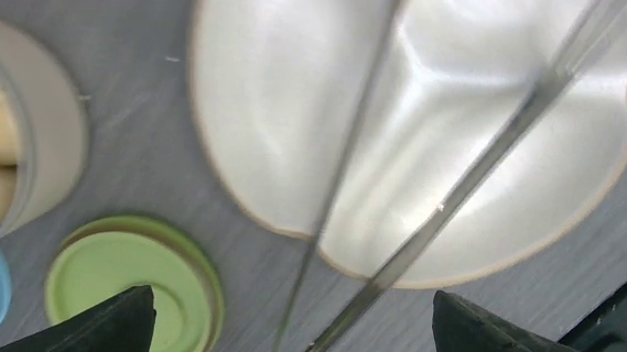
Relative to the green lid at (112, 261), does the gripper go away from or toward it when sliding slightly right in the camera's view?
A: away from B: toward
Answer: A
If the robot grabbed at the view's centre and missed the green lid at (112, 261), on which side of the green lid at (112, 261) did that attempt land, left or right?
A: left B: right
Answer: B
